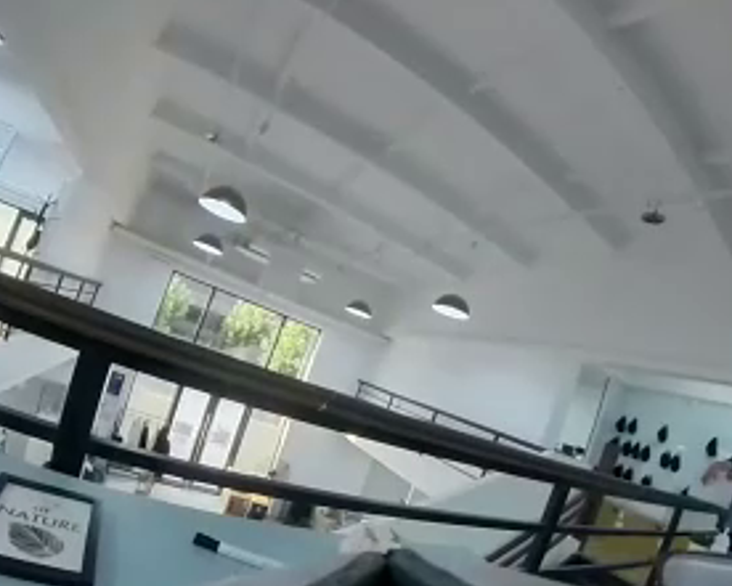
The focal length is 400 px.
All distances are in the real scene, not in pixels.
Find the distance between pixel (690, 160) and pixel (672, 128). 0.4 m
Find the distance between pixel (202, 176) and pixel (216, 165). 0.5 m
Find the distance between pixel (688, 377) and pixel (571, 232). 2.2 m
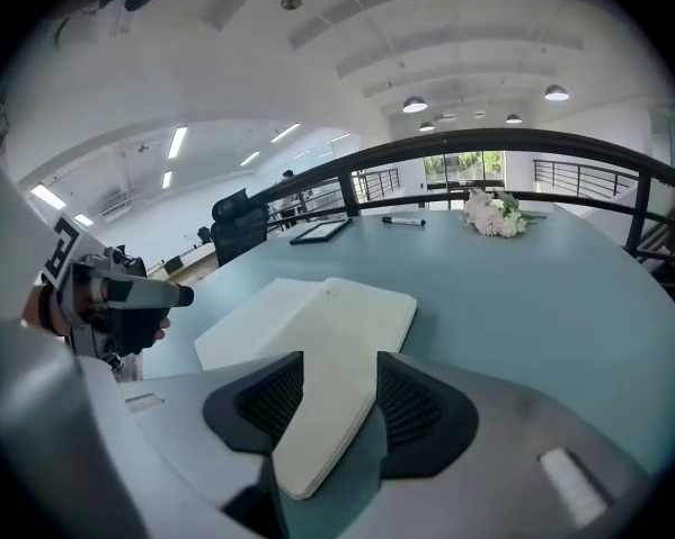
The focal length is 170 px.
Find the distance between the black chair at (242, 224) and the notebook at (320, 329). 1.2 m
Find the distance between pixel (259, 266) and pixel (481, 339). 0.5 m
Find the distance between pixel (370, 149) and pixel (345, 361). 0.7 m
